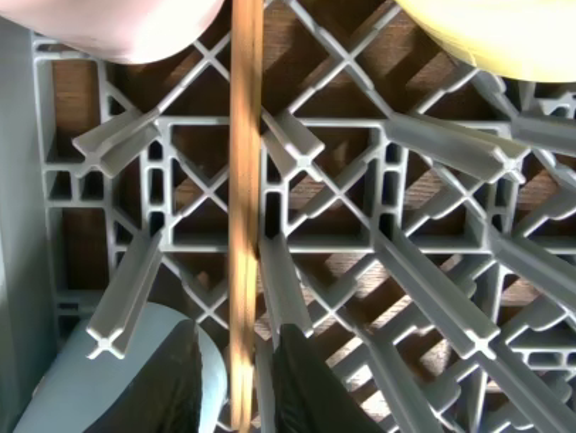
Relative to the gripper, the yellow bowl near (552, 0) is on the right.
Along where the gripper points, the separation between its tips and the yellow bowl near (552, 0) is 0.037 meters.
